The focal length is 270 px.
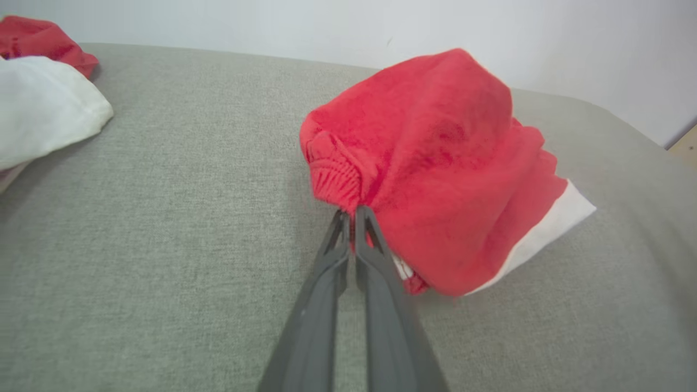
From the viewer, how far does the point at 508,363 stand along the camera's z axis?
145mm

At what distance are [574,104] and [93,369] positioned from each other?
712 mm

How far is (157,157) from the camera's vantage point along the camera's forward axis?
180 millimetres

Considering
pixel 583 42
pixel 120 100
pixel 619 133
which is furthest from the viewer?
pixel 583 42

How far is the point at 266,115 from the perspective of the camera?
9.20 inches

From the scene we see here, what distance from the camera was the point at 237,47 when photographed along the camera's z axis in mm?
486

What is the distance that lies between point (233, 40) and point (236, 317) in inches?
20.82

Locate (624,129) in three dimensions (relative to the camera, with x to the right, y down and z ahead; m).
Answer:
(0.494, -0.143, 0.451)

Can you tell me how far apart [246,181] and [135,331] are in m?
0.10

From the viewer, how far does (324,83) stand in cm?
30.2

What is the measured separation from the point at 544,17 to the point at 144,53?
2.465ft

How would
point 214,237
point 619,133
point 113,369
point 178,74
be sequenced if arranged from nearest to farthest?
1. point 113,369
2. point 214,237
3. point 178,74
4. point 619,133

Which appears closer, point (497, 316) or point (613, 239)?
point (497, 316)

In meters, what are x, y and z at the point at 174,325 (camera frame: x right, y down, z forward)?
(-0.085, 0.057, 0.124)

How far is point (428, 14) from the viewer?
0.51m

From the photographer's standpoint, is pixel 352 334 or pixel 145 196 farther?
pixel 145 196

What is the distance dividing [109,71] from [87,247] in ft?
0.74

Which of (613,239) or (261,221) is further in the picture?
(613,239)

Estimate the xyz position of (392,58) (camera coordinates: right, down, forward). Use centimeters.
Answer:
(8.9, -32.0, 55.5)

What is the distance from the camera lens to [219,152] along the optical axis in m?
0.19

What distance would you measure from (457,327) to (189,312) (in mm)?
145

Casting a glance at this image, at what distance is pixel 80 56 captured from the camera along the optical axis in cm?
22.0

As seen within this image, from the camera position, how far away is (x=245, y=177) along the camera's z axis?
0.18m
